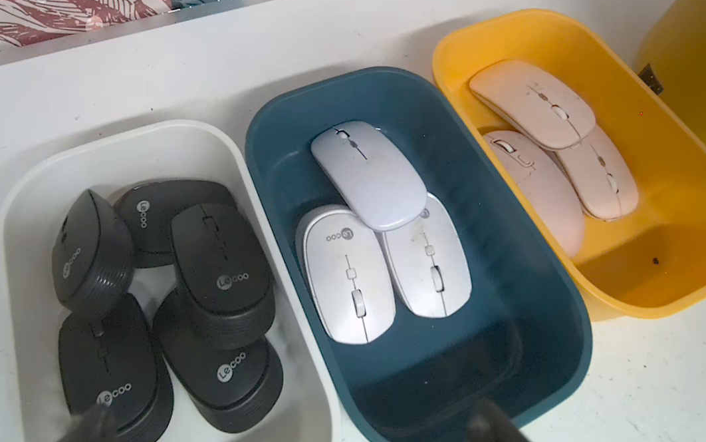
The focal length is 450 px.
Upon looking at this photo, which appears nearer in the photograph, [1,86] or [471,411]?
[471,411]

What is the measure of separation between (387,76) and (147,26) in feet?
0.909

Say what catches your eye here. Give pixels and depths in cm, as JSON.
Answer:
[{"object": "white bin", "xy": [41, 221], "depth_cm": 29.0}, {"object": "blue bin", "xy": [552, 331], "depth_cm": 32.6}]

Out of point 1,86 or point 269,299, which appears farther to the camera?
point 1,86

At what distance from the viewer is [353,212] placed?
341mm

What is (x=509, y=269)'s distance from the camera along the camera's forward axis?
1.156 ft

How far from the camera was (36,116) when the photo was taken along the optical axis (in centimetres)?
36.0

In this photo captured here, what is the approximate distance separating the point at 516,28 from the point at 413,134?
141mm

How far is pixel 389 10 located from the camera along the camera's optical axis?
1.598 ft

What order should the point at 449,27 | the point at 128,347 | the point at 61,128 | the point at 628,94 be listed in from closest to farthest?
the point at 128,347 < the point at 61,128 < the point at 628,94 < the point at 449,27

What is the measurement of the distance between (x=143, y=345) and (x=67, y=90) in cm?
24.7

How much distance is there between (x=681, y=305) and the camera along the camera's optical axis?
1.056 feet

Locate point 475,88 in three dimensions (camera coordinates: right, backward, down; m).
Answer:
(0.114, -0.437, -0.119)

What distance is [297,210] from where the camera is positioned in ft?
1.197

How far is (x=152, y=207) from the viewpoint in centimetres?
31.2

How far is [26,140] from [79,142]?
46 millimetres

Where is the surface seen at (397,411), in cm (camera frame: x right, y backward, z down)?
(2.6, -32.2, 11.7)

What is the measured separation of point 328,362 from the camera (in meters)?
0.263
